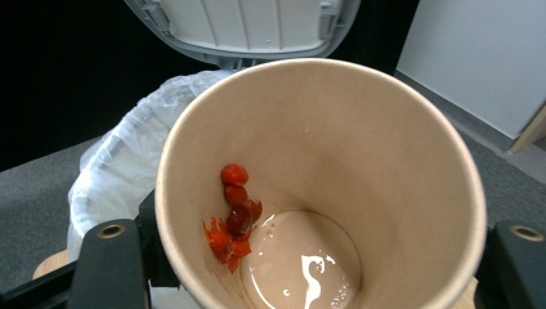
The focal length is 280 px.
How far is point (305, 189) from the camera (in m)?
0.17
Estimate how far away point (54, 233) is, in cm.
113.3
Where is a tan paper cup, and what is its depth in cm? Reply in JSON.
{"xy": [352, 152], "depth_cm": 12.2}
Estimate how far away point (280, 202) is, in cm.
17.0
